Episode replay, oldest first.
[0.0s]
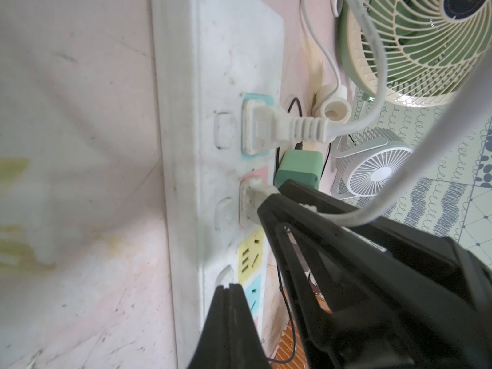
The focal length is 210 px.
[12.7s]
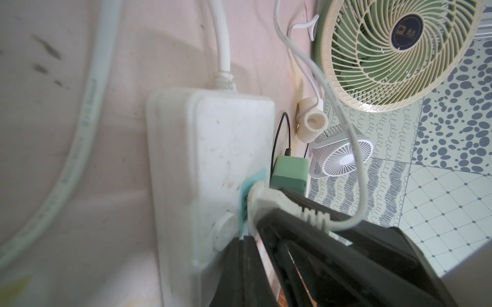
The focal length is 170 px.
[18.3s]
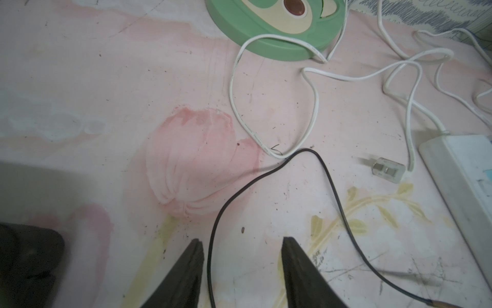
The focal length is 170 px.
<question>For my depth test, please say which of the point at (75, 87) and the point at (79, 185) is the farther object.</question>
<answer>the point at (75, 87)</answer>
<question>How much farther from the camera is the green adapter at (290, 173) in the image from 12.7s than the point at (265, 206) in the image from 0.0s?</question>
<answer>10.0 centimetres</answer>
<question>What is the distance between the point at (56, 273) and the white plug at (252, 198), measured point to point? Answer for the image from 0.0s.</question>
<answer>8.9 centimetres</answer>
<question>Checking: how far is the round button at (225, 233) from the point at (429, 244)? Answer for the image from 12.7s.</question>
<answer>71.3 centimetres</answer>
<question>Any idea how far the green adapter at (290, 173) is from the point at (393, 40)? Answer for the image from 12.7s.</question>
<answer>26.8 centimetres</answer>
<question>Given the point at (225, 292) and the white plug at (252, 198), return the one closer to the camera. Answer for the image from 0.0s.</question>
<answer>the point at (225, 292)</answer>
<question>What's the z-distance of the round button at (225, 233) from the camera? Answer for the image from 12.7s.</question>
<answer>8.0 centimetres</answer>
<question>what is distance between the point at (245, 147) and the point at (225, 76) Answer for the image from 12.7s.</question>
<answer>3.4 centimetres</answer>
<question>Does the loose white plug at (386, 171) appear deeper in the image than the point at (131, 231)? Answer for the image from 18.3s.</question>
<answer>yes</answer>
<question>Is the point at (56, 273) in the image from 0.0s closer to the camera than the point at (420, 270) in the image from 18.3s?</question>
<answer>yes</answer>
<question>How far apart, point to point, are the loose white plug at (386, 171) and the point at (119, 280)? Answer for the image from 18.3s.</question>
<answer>27.3 centimetres</answer>
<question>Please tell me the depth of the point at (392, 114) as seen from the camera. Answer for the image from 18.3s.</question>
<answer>24.0 centimetres</answer>
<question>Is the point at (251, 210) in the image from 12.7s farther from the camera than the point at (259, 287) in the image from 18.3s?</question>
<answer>no</answer>
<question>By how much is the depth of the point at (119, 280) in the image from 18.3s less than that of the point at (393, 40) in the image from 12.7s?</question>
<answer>14.4 centimetres</answer>
